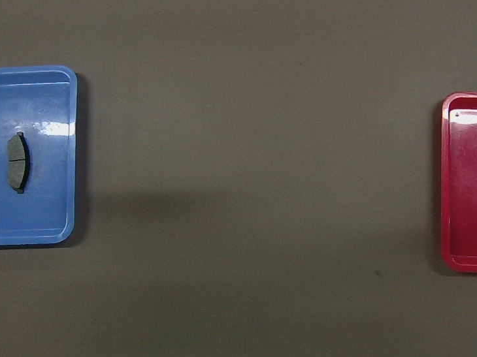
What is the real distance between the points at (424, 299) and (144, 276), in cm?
52.3
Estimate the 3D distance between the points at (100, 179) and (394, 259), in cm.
57.4
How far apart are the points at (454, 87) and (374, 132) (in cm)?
18.1
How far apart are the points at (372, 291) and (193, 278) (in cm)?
33.5
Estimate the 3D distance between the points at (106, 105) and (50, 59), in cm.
14.7
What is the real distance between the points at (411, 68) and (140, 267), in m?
0.646
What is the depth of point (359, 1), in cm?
88.9
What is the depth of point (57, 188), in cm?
84.3
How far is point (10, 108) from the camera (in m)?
0.872
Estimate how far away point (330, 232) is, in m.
0.843
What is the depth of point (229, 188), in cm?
85.1
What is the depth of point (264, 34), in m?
0.884
